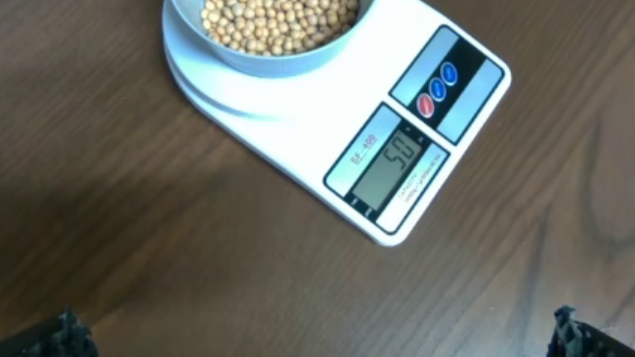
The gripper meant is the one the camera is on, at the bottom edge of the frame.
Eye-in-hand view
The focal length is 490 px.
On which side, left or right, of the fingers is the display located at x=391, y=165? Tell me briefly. Right, as far as I can tell.
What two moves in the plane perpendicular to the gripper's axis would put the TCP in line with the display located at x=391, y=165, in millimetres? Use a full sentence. The gripper should go 43 millimetres to the right and 57 millimetres down.
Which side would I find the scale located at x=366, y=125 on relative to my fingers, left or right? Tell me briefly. Right for the scale.
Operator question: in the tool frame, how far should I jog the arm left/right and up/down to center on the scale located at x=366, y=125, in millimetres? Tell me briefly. You'd move 27 millimetres to the right and 35 millimetres down.
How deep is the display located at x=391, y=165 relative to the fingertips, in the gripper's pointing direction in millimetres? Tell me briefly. 207 millimetres or so.
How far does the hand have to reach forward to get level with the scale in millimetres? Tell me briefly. 221 millimetres along the approach axis.
